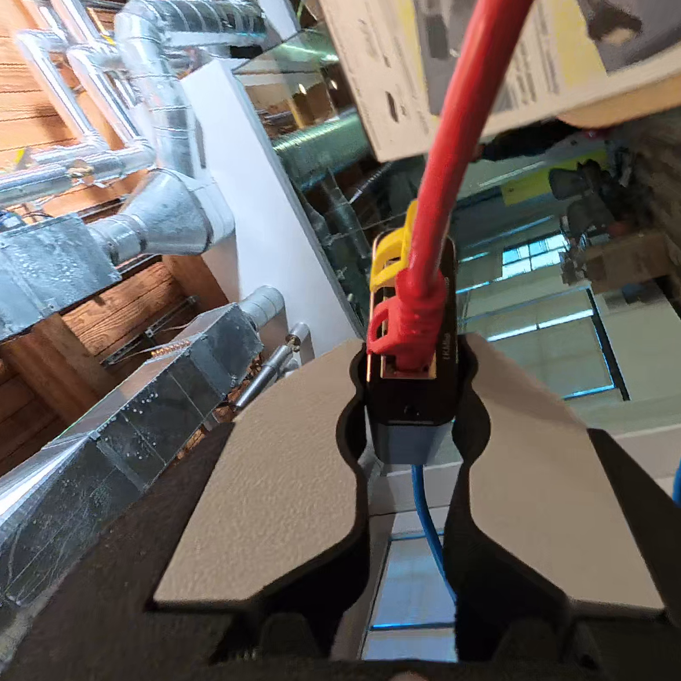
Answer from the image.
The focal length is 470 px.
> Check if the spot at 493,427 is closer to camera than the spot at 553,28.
Yes.
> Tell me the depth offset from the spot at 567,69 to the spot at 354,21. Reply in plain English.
Something like 5.0 in.
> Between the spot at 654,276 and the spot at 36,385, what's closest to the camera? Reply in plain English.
The spot at 36,385, it seems.
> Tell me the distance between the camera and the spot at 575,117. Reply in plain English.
Its depth is about 12.6 in.
